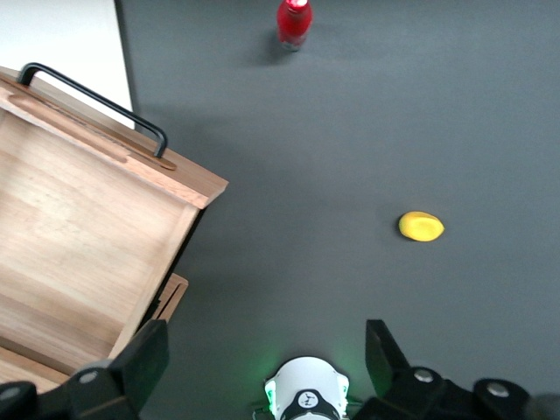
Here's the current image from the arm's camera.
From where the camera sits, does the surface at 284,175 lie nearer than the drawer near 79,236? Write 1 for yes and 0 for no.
0
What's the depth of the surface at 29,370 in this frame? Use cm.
It's roughly 37.2 centimeters from the lens.
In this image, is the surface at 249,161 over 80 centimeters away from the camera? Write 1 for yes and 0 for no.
0
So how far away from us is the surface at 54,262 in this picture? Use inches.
The camera is 18.3 inches from the surface at 54,262.
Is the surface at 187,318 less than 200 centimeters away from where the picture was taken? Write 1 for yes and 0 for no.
1
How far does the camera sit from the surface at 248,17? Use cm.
It's 58.4 centimeters away.
